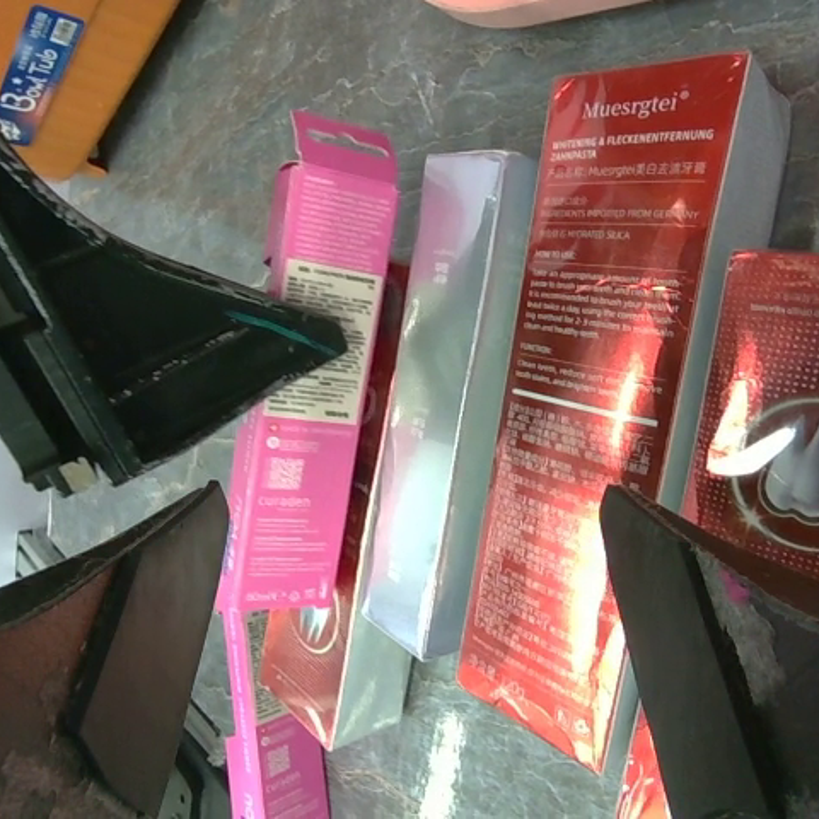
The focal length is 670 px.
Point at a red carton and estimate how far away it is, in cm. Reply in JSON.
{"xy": [621, 374], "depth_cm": 17.9}
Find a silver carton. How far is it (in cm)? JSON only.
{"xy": [451, 393], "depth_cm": 21.5}
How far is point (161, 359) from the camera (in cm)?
19.8
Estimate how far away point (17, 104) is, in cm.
42.3
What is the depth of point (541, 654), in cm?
19.7
